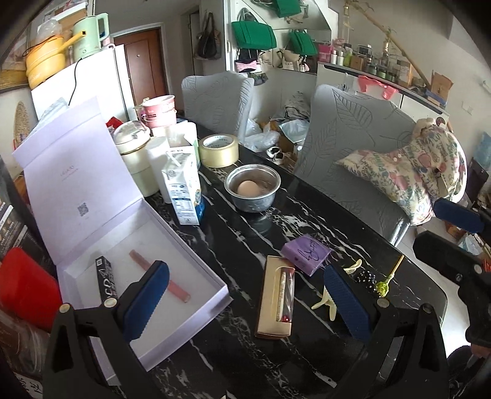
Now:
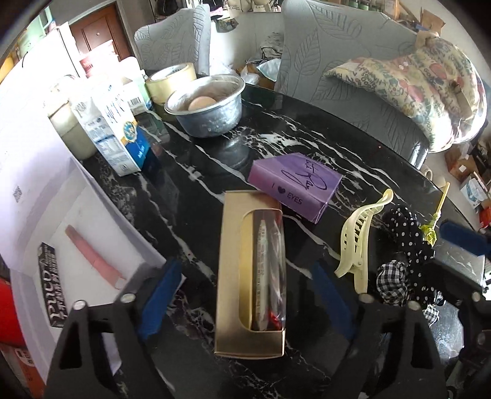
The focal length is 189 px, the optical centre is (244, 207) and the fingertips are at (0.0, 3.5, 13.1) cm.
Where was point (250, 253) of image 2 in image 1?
[278, 287]
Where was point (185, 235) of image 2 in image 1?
[233, 274]
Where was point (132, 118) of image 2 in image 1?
[199, 186]
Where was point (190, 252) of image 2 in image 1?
[236, 285]
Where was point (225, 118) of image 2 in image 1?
[264, 203]
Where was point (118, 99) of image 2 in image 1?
[194, 172]
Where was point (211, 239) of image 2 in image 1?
[250, 279]
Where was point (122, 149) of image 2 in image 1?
[192, 209]
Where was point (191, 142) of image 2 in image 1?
[236, 212]
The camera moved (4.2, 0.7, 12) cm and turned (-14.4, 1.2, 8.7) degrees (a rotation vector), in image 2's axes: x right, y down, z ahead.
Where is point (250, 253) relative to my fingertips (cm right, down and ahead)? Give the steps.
Match in image 1: (278, 287)
Lens distortion: too large to triangulate
Depth ≈ 10.3 cm
Right of the camera = (x - centre x) × depth / focal length = (250 - 244) × 10.3 / 189 = 0.3 cm
Down from the camera = (y - centre y) × depth / focal length = (253 - 207) × 10.3 / 189 = 2.5 cm
From the fingertips = (right, down, depth) - fingertips = (0.3, 2.5, 10.3) - (0.0, 3.5, 13.1) = (0.3, -1.0, -2.8) cm
If I closed now, would that point be between the fingertips? maybe
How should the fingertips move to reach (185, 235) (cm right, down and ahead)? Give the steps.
Match in image 1: (233, 274)
Lens distortion: too large to triangulate
Depth ≈ 16.2 cm
Right of the camera ≈ -5.3 cm
Down from the camera ≈ 2.5 cm
From the fingertips = (right, down, depth) - fingertips = (-5.3, 2.5, 16.2) - (0.0, 3.5, 13.1) = (-5.3, -1.0, 3.1) cm
If I closed now, would that point be between the fingertips? no
